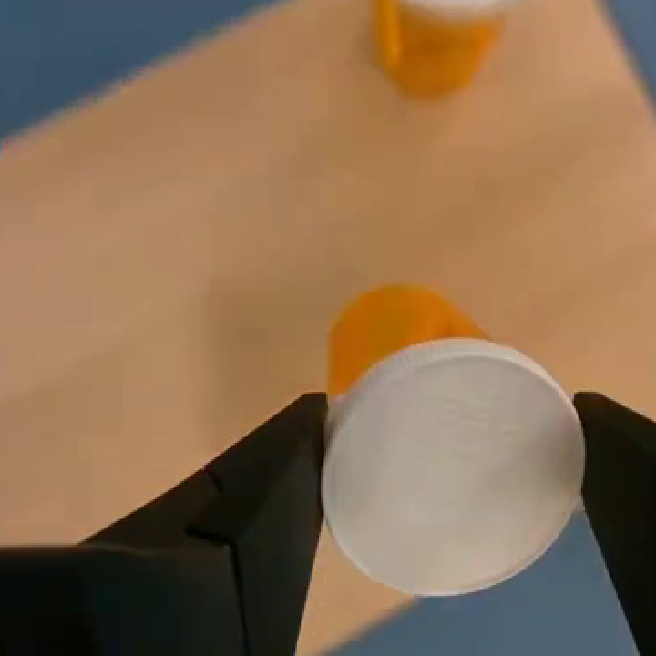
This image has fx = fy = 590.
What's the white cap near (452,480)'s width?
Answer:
41 millimeters.
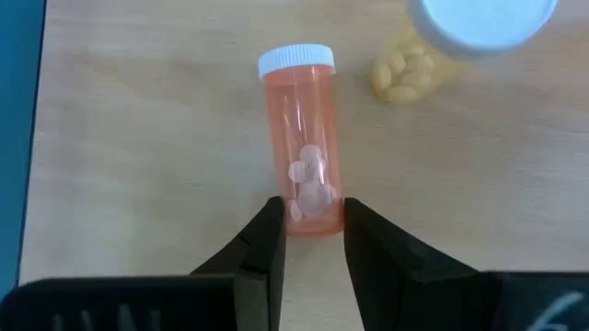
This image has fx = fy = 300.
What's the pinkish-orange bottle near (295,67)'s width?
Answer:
23 millimeters.
